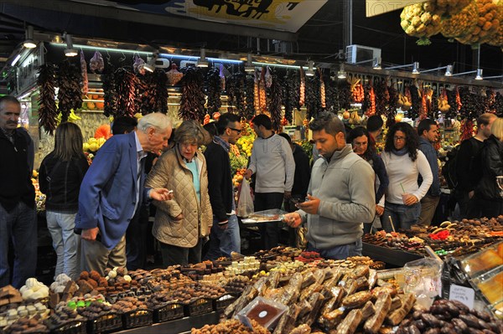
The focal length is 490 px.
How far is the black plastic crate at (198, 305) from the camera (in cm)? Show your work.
Edges: (184, 310), (213, 303)
True size ≈ 17.7 cm
Size in pixels = √((213 - 184)² + (310 - 303)²) = 30 px
Depth = focal length × true size / size in pixels = 490 × 17.7 / 30 = 289.1 cm
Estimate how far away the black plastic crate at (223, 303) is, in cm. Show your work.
Edges: (214, 309), (236, 297)
True size ≈ 15.4 cm
Size in pixels = √((236 - 214)² + (309 - 297)²) = 25 px
Depth = focal length × true size / size in pixels = 490 × 15.4 / 25 = 301.8 cm
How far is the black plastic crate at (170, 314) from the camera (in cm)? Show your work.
Edges: (153, 315), (184, 309)
True size ≈ 17.9 cm
Size in pixels = √((184 - 153)² + (315 - 309)²) = 32 px
Depth = focal length × true size / size in pixels = 490 × 17.9 / 32 = 274.1 cm
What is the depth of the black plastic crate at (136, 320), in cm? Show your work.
Edges: (124, 321), (152, 315)
True size ≈ 16.3 cm
Size in pixels = √((152 - 124)² + (321 - 315)²) = 29 px
Depth = focal length × true size / size in pixels = 490 × 16.3 / 29 = 275.4 cm
